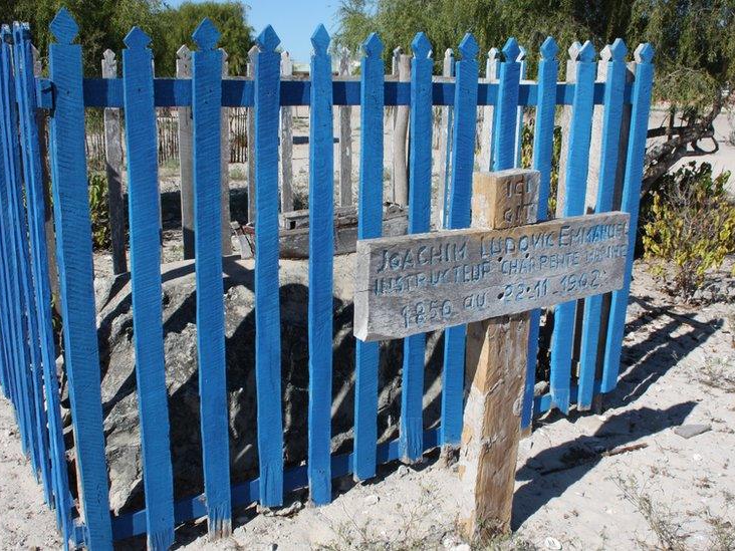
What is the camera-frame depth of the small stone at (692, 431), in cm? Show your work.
Edges: (674, 433), (712, 427)
Actual span across the view ≈ 22.1 cm
Span in the image = √((712 - 674)² + (433 - 427)²) = 38 px
Focal length ≈ 760 px
Depth = focal length · actual span / span in the image = 760 · 22.1 / 38 = 442.0 cm
